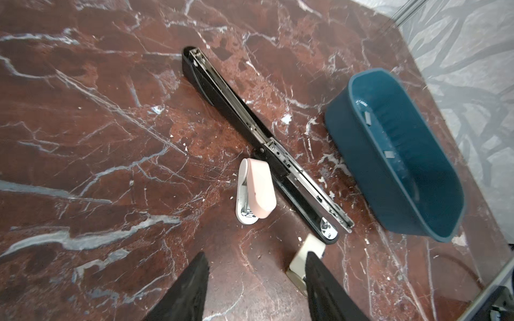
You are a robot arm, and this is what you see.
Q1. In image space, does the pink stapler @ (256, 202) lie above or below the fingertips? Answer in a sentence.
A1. The pink stapler @ (256, 202) appears above the fingertips in the photo.

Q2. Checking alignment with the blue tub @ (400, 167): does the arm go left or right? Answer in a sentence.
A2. Relative to the gripper, the blue tub @ (400, 167) is on the right.

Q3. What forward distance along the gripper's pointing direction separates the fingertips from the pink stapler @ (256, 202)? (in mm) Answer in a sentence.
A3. Looking down the gripper's axis, the fingertips are behind the pink stapler @ (256, 202) by 69 millimeters.

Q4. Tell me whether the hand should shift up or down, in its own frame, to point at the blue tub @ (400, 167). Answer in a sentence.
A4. To aim directly at the blue tub @ (400, 167), the end effector must shift, in its own frame, down.

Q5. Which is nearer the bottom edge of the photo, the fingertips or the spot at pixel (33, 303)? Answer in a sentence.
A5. The spot at pixel (33, 303) is closer to the bottom edge than the fingertips.

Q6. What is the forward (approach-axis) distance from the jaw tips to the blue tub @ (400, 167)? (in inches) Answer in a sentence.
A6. Along the tool axis, the blue tub @ (400, 167) sits beyond the tool tip by 9.4 inches.

